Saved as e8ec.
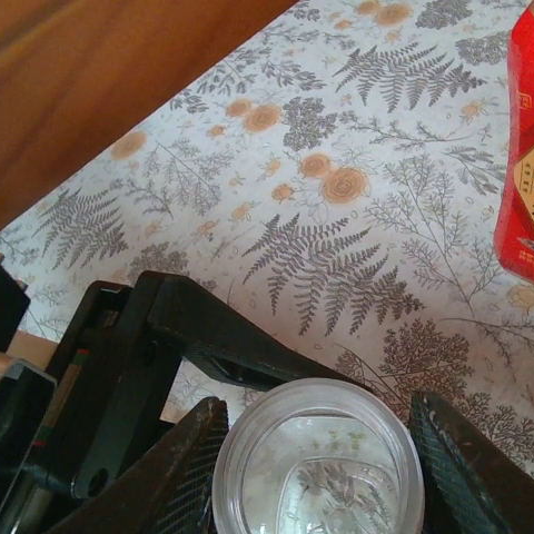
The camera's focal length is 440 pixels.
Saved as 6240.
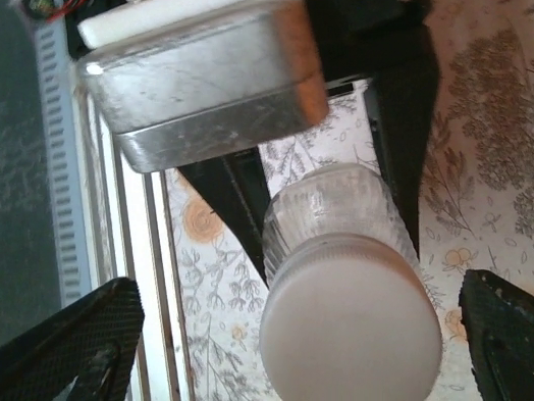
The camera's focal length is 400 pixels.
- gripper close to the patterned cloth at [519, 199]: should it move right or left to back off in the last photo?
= left
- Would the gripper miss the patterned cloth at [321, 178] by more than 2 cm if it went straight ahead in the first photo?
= Yes.
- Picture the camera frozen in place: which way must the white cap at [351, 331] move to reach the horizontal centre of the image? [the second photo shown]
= left
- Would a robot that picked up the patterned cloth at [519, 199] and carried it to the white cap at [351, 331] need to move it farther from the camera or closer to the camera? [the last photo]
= closer
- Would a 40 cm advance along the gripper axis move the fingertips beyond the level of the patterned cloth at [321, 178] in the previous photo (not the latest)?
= Yes.
